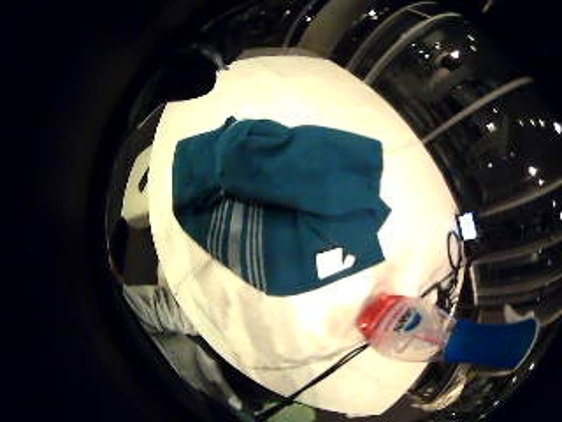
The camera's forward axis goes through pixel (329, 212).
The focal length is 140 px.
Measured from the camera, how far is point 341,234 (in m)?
0.220

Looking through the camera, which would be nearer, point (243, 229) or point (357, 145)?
point (243, 229)

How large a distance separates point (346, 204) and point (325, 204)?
3.6cm

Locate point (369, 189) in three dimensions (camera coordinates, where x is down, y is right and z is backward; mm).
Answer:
(-45, 76, -264)

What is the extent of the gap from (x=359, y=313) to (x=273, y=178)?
0.835 ft

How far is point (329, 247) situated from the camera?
210 mm

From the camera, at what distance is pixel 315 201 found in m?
0.211

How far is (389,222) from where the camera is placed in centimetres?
27.4

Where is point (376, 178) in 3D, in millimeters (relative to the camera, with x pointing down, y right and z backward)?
(-70, 97, -281)

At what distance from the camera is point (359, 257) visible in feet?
0.721

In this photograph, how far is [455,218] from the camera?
41.6 centimetres

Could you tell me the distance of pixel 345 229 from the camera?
225 mm

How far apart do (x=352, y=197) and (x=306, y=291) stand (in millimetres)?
162

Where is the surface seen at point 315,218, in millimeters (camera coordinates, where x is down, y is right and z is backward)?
(9, -21, -213)

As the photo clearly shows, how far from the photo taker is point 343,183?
9.51 inches

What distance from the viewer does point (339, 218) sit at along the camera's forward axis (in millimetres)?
225

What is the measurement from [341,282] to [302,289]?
0.062m

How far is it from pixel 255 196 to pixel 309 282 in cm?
14.1

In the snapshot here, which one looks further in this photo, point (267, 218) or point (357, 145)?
point (357, 145)

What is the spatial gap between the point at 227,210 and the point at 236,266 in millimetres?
79

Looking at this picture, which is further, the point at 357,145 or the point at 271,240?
the point at 357,145
